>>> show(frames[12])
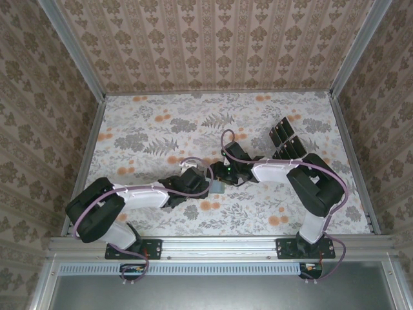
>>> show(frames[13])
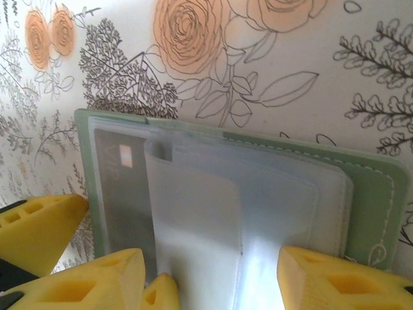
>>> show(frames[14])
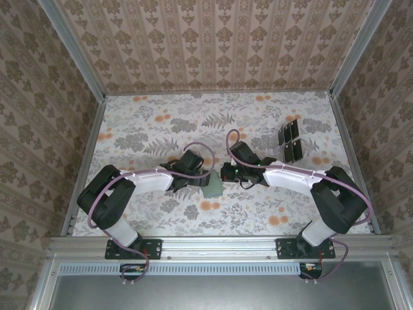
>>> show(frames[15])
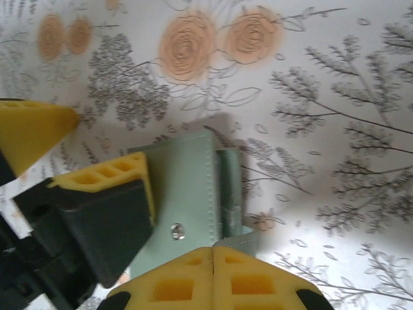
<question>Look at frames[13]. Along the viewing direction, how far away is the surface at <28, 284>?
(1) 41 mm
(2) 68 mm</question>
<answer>(2) 68 mm</answer>
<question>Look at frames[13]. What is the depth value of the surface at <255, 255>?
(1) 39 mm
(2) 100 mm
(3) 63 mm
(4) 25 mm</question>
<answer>(2) 100 mm</answer>
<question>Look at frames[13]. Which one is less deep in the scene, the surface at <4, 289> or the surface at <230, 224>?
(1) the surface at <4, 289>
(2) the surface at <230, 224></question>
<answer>(2) the surface at <230, 224></answer>
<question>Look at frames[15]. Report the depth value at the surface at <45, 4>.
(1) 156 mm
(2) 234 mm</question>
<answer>(2) 234 mm</answer>
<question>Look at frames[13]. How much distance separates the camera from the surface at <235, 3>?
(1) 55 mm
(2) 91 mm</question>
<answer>(2) 91 mm</answer>
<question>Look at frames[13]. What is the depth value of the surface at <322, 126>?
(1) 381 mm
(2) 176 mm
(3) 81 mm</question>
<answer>(3) 81 mm</answer>
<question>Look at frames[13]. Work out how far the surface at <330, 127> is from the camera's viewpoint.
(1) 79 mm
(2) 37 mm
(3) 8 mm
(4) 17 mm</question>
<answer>(1) 79 mm</answer>
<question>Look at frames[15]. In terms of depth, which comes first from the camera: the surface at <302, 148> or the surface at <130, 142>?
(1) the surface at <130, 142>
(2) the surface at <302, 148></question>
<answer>(2) the surface at <302, 148></answer>
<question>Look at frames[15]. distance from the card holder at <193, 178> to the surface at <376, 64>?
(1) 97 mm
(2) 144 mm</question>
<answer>(1) 97 mm</answer>
